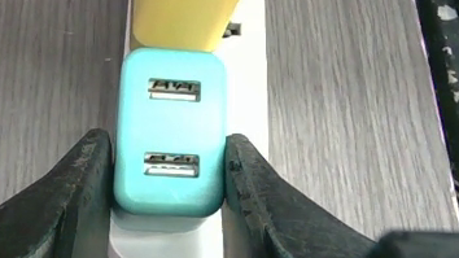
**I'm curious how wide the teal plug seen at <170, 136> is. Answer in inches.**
1.0 inches.

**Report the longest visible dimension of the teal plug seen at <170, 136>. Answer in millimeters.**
38 millimeters.

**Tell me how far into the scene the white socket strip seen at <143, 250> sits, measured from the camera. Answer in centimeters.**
14.7 centimeters.

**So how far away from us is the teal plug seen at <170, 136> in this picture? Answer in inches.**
5.0 inches.

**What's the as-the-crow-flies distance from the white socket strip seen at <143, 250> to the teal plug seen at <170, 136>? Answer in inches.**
1.5 inches.

